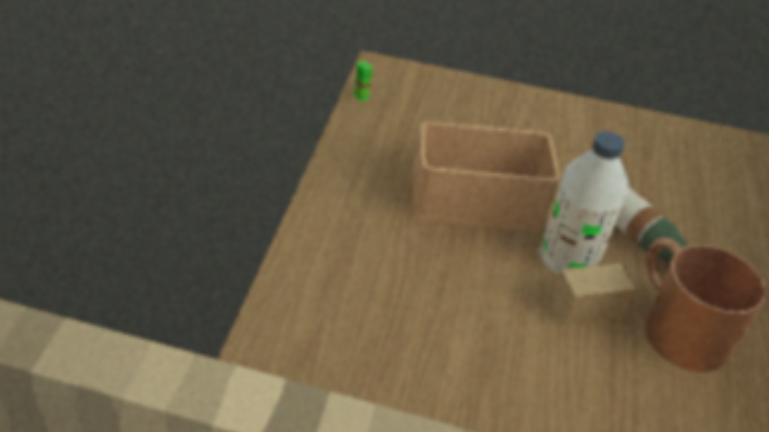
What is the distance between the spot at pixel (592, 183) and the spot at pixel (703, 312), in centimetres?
15.8

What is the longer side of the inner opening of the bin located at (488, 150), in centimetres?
14.6

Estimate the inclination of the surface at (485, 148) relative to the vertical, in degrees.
0

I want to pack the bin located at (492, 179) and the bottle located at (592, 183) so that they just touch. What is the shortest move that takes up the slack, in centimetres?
1.3

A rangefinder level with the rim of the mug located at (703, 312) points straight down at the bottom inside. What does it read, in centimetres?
8.5

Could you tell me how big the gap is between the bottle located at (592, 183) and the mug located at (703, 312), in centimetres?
4.2

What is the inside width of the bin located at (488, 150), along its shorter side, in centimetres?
8.0

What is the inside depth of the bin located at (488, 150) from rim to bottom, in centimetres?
7.5

